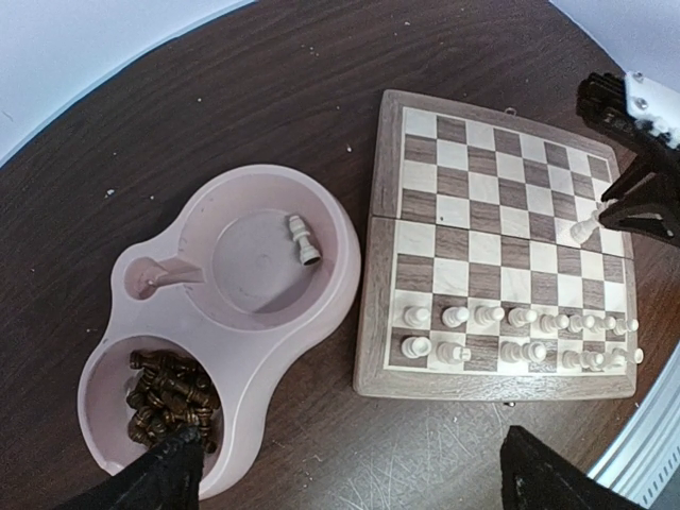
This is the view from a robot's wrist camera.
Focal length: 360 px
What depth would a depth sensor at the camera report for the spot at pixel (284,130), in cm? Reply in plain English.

Approximately 33.8cm.

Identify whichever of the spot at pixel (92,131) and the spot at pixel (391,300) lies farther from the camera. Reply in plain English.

The farther one is the spot at pixel (92,131).

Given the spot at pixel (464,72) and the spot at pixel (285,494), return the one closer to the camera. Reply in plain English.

The spot at pixel (285,494), by the look of it.

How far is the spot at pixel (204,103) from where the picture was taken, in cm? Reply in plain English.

That's 34.3cm.

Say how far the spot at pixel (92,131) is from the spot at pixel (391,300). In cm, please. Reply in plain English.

I'd say 38.8cm.

